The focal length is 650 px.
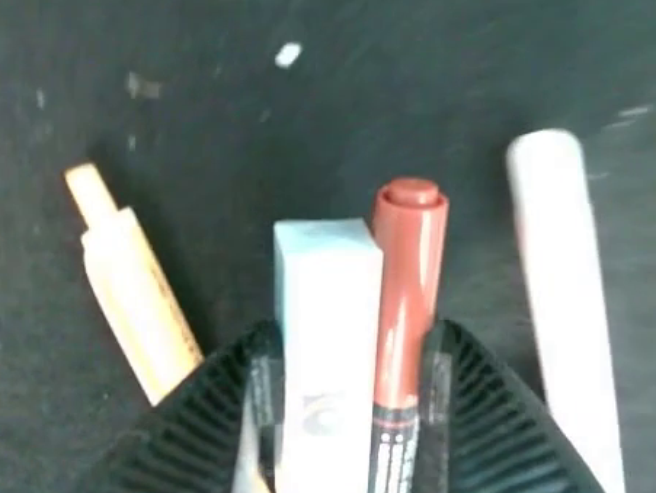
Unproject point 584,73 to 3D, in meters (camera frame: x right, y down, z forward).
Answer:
(0.055, -0.037, 0.137)

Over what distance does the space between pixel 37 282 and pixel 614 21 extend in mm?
135

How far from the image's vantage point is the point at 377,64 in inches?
5.31

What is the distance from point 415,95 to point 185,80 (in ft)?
0.154

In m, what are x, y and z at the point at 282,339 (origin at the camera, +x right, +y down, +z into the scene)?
(-0.009, 0.018, 0.130)

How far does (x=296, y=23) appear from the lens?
0.132m

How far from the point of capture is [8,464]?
0.160m

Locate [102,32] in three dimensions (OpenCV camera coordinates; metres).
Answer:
(-0.043, -0.041, 0.132)

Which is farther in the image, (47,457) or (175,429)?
(47,457)

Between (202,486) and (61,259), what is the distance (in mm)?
73

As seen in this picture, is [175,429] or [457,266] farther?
[457,266]

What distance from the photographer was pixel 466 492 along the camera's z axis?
8.8 centimetres

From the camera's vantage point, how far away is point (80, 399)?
15.6 cm

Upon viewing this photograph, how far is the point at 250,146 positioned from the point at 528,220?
0.062 metres

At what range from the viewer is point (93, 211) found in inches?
5.38

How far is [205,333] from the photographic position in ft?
0.499

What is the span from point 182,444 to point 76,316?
6.2 centimetres

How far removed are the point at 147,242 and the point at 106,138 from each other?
23 millimetres

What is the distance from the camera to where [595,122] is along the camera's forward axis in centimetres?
14.0

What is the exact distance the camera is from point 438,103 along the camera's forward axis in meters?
0.138
